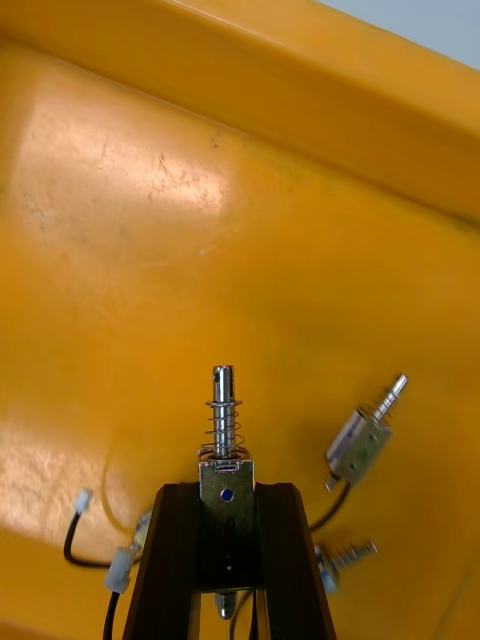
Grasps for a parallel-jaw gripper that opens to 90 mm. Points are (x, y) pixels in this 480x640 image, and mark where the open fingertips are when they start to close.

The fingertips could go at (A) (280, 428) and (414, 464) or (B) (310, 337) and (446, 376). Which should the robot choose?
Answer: A

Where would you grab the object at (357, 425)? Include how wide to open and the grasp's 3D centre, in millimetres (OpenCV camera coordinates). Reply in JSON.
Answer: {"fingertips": [[336, 396], [394, 448]], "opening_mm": 39, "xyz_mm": [64, 53, 184]}

